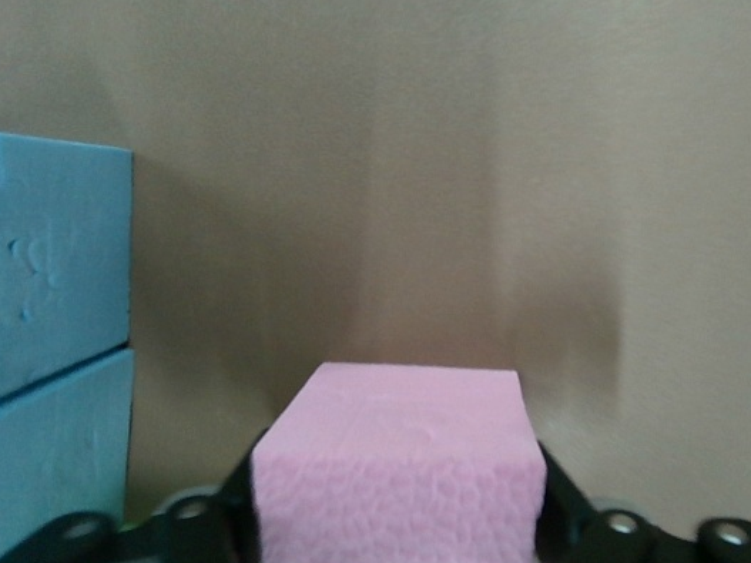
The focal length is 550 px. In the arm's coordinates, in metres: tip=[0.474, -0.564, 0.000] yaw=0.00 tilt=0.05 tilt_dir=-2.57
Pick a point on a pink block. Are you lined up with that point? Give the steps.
Pink block: at (399, 473)
Spot straight below the gripper: (403, 474)
Error right in the picture ≈ 0.005 m
Error up in the picture ≈ 0.026 m
Picture right, in the arm's axes = (cos(yaw), sin(yaw)) = (cos(0.00), sin(0.00)) = (1.000, 0.000)
Picture up, in the arm's axes = (-sin(yaw), cos(yaw)) = (0.000, 1.000)
Move = error right × picture right + error up × picture up = 0.005 × (1.000, 0.000) + 0.026 × (0.000, 1.000) = (0.005, 0.026) m
New position = tip + move = (0.474, -0.564) + (0.005, 0.026) = (0.479, -0.538) m
Distance to move = √(0.005² + 0.026²) = 0.026 m
Lined up (within 0.02 m)? 0.026 ≥ 0.02, so no
